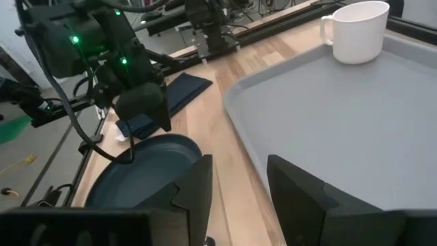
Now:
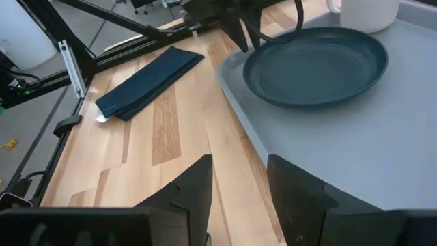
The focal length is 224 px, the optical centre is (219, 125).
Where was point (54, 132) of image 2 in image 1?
[79, 150]
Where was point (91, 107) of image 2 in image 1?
[111, 127]
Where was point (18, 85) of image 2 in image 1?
[47, 107]
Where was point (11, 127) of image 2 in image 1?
[30, 143]
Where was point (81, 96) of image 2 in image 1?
[102, 116]
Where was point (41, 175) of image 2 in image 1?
[68, 188]
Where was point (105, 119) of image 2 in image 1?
[124, 138]
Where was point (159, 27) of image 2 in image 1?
[172, 54]
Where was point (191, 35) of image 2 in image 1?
[201, 63]
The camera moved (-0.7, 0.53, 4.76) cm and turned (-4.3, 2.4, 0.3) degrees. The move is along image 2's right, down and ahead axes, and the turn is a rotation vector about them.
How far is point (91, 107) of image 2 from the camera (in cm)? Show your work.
Same point in image 1: (111, 127)
Lens distortion: small
With the camera's turn undone = (111, 127) rotated by (4.3, -2.4, -0.3) degrees = (99, 111)
Parallax in x = 99 - 91 = 8 px, too small to triangulate
Depth: about 49.8 cm
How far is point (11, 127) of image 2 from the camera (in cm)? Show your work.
Same point in image 1: (30, 143)
Lens distortion: small
With the camera's turn undone = (30, 143) rotated by (4.3, -2.4, -0.3) degrees = (14, 128)
Parallax in x = 14 - 11 = 3 px, too small to triangulate
Depth: about 259.2 cm
